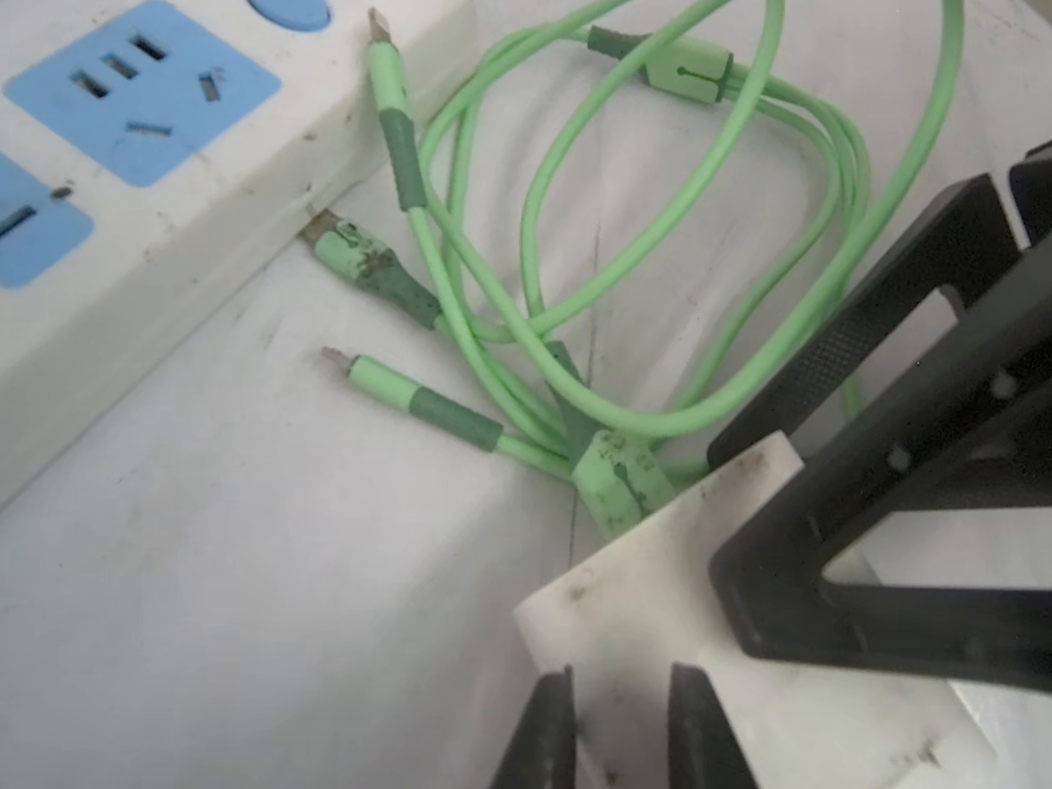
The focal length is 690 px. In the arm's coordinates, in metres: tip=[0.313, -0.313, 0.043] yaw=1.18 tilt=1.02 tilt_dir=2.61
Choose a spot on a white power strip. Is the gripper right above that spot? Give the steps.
White power strip: at (77, 404)
Going straight down, the gripper lands at: (625, 714)
Error right in the picture ≈ -0.092 m
Error up in the picture ≈ 0.044 m
Picture right, in the arm's axes = (cos(yaw), sin(yaw)) = (cos(1.18), sin(1.18)) = (0.381, 0.925)
Picture up, in the arm's axes = (-sin(yaw), cos(yaw)) = (-0.925, 0.381)
Move = error right · picture right + error up · picture up = -0.092 · (0.381, 0.925) + 0.044 · (-0.925, 0.381) = (-0.076, -0.068) m
New position = tip + move = (0.313, -0.313) + (-0.076, -0.068) = (0.237, -0.381) m
Length of the move = √((-0.076)² + (-0.068)²) = 0.102 m
Lined up (within 0.02 m)? 0.102 ≥ 0.02, so no
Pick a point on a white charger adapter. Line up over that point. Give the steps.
White charger adapter: at (805, 746)
Going straight down, the gripper lands at: (625, 714)
Error right in the picture ≈ 0.025 m
Error up in the picture ≈ -0.004 m
Picture right, in the arm's axes = (cos(yaw), sin(yaw)) = (cos(1.18), sin(1.18)) = (0.381, 0.925)
Picture up, in the arm's axes = (-sin(yaw), cos(yaw)) = (-0.925, 0.381)
Move = error right · picture right + error up · picture up = 0.025 · (0.381, 0.925) + (-0.004) · (-0.925, 0.381) = (0.013, 0.022) m
New position = tip + move = (0.313, -0.313) + (0.013, 0.022) = (0.326, -0.291) m
Length of the move = √(0.013² + 0.022²) = 0.026 m
Already lined up (within 0.02 m)? 0.026 ≥ 0.02, so no
